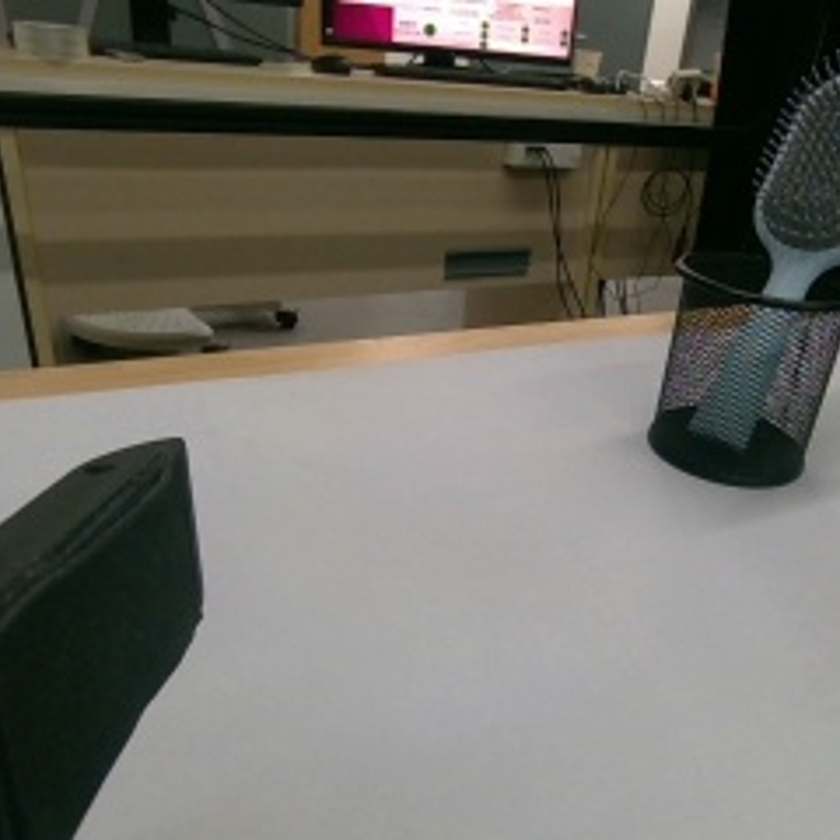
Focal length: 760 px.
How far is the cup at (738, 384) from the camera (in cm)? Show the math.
Physical size ≈ 9.4 cm
Edge pixels: (712, 477), (764, 295)
Apparent size = √((764 − 712)² + (477 − 295)²) = 189 px
Distance from the camera = focal length × physical size / apparent size = 760 × 9.4 / 189 = 37.8 cm
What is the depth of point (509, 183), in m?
1.630
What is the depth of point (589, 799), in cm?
21.0
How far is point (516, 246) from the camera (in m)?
1.708
